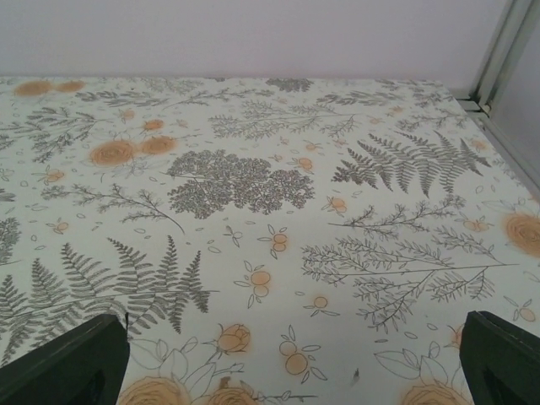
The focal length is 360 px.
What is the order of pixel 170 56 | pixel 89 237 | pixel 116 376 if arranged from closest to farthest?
1. pixel 116 376
2. pixel 89 237
3. pixel 170 56

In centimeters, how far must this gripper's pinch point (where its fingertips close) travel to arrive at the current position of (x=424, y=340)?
15.0

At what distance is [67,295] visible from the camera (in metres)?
0.233

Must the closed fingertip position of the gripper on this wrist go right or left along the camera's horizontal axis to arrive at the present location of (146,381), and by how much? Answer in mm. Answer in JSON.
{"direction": "left", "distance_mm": 73}

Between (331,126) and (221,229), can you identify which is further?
(331,126)

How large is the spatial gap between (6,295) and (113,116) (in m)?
0.218

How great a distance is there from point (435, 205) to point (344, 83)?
226 millimetres

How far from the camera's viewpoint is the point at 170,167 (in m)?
0.329

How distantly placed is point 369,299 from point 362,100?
10.67 inches

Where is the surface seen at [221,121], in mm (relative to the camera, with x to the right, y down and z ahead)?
(-51, -86, 387)

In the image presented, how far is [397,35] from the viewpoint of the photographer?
435 millimetres

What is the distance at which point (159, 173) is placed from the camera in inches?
12.68

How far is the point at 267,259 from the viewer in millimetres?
253

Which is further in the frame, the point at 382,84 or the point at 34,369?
the point at 382,84

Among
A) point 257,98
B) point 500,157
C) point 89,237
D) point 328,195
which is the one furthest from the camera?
point 257,98

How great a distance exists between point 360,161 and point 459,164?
0.313ft

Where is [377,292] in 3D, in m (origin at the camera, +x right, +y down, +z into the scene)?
(0.071, 0.059, 0.233)

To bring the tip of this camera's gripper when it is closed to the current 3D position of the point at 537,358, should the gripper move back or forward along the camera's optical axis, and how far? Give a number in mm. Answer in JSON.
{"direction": "back", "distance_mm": 30}

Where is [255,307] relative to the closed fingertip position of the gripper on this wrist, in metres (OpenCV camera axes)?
(-0.016, 0.031, 0.131)

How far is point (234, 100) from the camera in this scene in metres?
0.420

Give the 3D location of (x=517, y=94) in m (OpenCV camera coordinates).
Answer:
(0.298, -0.130, 0.417)

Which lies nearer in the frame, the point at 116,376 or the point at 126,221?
the point at 116,376

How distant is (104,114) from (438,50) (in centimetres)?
40.7

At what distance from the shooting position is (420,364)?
0.198 meters

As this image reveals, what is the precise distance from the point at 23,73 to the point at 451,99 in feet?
1.735

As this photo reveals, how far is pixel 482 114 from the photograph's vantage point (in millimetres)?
440

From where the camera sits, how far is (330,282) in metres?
0.239
